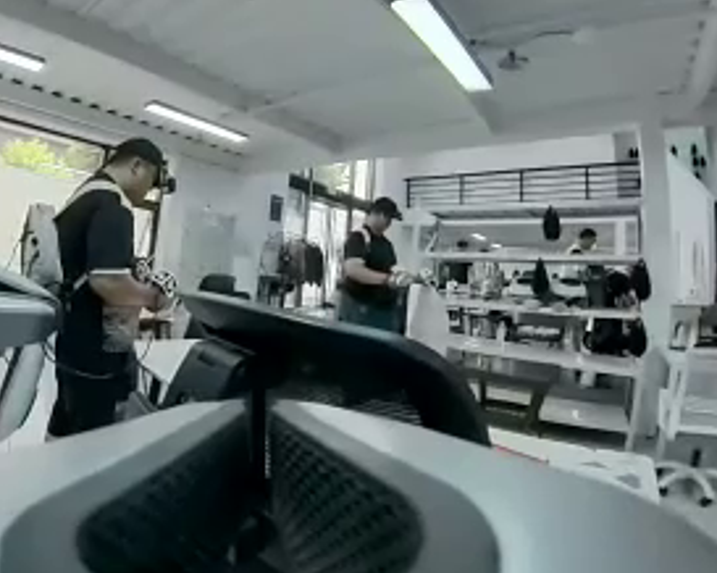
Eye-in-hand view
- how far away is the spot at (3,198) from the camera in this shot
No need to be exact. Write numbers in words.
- three hundred twenty-one centimetres
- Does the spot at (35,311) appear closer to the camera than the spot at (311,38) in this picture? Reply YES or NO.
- YES
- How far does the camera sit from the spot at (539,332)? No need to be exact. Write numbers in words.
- four hundred ten centimetres
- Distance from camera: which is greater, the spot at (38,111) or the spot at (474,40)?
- the spot at (38,111)
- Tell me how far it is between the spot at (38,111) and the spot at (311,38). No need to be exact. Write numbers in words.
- three hundred twenty-six centimetres
